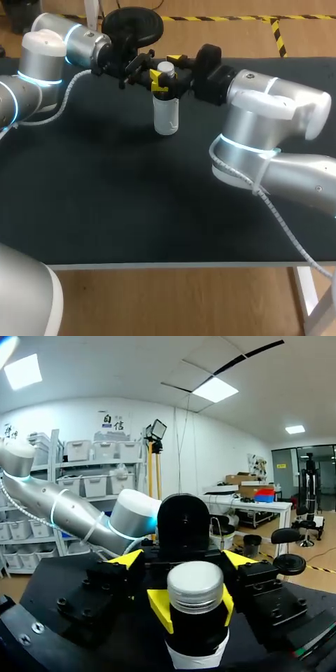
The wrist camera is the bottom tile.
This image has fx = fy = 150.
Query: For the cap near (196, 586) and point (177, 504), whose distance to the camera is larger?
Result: Point (177, 504)
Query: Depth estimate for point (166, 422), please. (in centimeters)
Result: 227.5 cm
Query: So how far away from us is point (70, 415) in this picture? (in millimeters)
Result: 1576 mm
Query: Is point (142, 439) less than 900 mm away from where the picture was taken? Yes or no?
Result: No
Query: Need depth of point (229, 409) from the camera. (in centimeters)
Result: 227.1 cm
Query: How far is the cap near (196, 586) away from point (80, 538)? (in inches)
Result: 13.0 in
